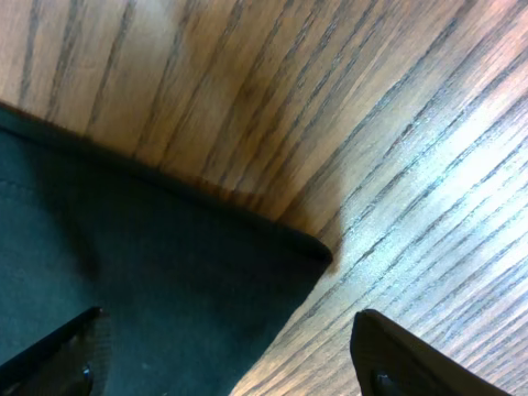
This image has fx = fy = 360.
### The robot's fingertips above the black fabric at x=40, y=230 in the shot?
no

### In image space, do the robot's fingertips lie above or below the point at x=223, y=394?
above

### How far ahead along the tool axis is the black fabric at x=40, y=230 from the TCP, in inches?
0.8

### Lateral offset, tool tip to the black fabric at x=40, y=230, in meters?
0.056 left

